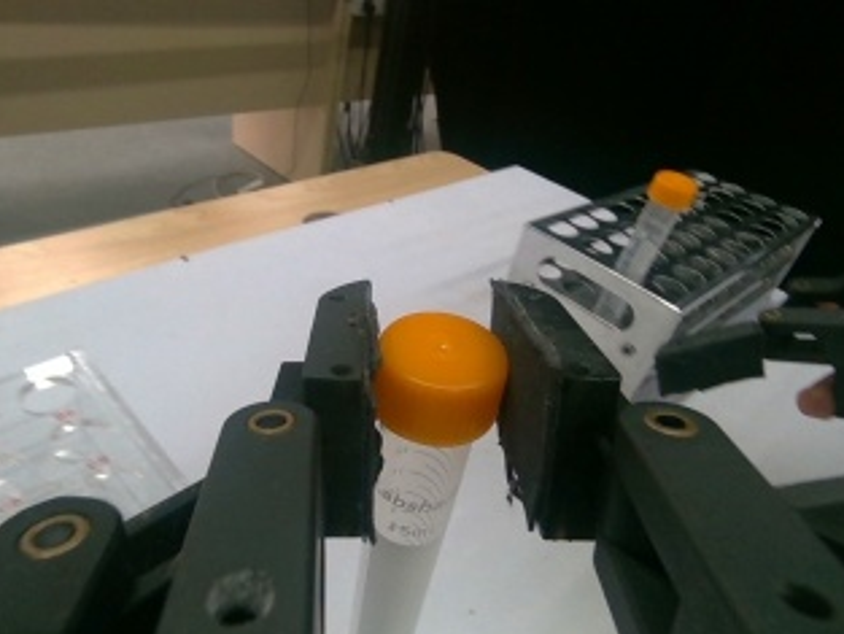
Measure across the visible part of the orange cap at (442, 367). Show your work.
Actual span ≈ 2.1 cm
Opposite edges: (431, 442), (450, 314)
Span in the image = √((450 - 431)² + (442 - 314)²) = 129 px
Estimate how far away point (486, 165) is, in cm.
145.5
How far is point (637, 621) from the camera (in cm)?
6.1
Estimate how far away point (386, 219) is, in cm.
49.0
